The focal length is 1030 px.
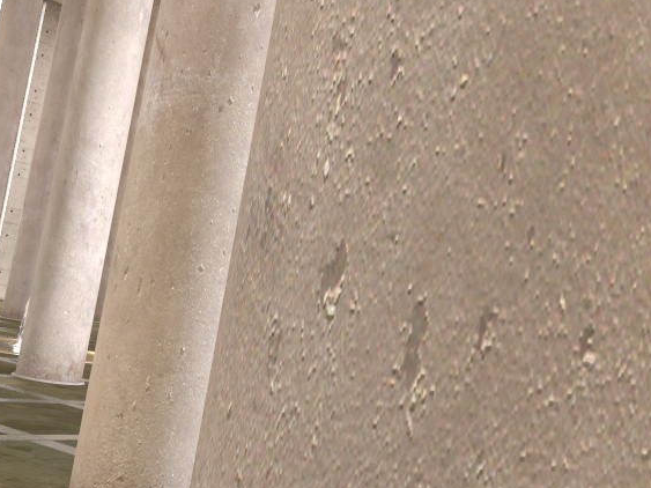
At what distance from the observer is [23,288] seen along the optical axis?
25.2m

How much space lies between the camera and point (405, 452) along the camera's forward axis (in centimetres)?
113

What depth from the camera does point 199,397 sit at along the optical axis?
611 cm

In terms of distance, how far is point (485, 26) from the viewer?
45.8 inches

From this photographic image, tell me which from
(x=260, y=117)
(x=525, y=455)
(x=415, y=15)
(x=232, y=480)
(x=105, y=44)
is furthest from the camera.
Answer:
(x=105, y=44)

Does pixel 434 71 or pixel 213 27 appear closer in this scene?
pixel 434 71

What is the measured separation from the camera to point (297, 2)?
1364mm

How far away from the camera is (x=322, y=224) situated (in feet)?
4.05

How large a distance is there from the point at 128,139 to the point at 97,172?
737 inches

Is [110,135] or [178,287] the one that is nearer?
[178,287]

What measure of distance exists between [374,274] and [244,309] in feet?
0.75

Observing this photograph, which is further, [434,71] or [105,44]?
[105,44]

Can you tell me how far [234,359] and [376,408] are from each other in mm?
255

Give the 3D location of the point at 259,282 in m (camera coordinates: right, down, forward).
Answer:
(-0.08, 0.05, 1.31)

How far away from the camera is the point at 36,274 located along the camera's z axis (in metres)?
13.0

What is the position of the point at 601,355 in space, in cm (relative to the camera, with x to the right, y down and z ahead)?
(31, 12, 112)

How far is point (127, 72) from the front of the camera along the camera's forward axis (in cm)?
1315

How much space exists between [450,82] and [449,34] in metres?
0.06

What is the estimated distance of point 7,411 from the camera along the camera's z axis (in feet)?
32.2

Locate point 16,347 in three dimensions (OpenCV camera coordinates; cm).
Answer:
(-505, 170, 1724)

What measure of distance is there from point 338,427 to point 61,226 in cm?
1216

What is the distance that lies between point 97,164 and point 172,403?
24.5 feet

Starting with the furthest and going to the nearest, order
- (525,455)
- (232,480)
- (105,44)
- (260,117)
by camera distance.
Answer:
(105,44), (260,117), (232,480), (525,455)
